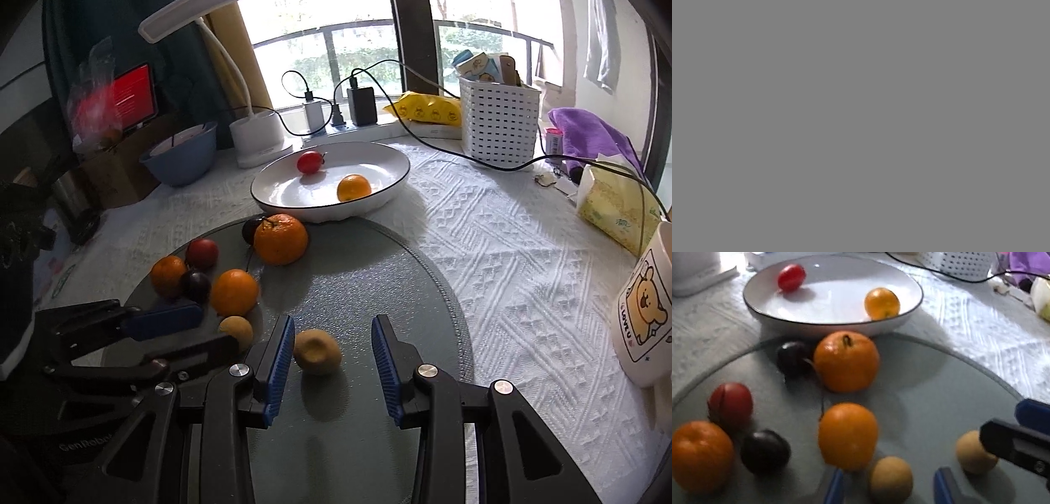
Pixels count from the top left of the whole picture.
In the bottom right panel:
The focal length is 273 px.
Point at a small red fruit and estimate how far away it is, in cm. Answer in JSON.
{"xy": [790, 277], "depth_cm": 25.1}
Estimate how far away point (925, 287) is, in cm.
33.6
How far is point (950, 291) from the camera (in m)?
0.340
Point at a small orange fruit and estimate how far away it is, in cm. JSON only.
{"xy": [882, 303], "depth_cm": 22.1}
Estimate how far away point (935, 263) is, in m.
0.366
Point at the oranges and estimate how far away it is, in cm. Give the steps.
Position in the image: (849, 436)
Edge pixels: (818, 427), (876, 444)
Apparent size = √((876 − 818)² + (444 − 427)²) = 60 px
Actual size ≈ 3.1 cm
Depth = focal length × actual size / apparent size = 273 × 3.1 / 60 = 14.1 cm
